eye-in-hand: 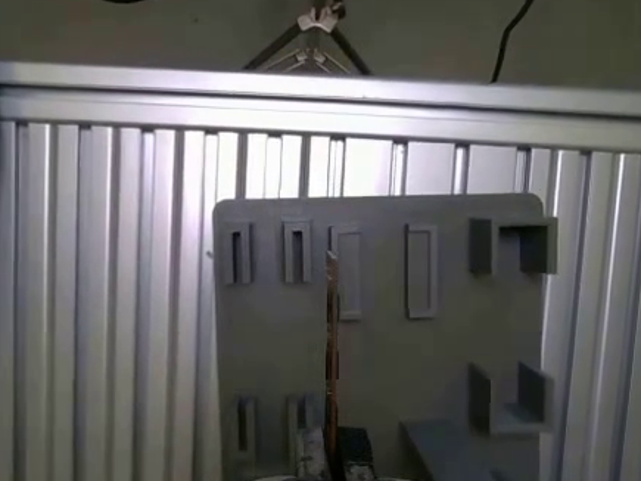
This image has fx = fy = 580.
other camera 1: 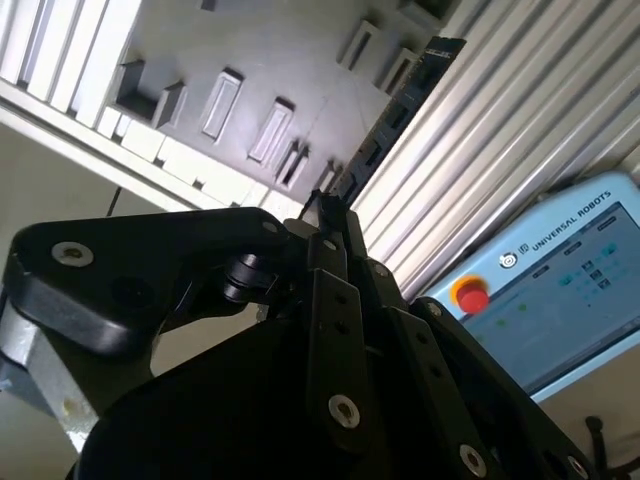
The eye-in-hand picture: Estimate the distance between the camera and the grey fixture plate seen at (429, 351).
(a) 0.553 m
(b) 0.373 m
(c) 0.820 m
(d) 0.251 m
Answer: (b) 0.373 m
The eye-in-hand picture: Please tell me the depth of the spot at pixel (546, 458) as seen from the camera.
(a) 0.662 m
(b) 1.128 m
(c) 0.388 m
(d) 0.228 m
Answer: (c) 0.388 m
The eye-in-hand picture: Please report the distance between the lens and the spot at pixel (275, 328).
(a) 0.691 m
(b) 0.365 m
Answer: (b) 0.365 m
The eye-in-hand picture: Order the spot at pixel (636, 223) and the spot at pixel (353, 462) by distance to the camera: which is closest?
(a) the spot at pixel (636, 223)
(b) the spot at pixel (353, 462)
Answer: (b) the spot at pixel (353, 462)
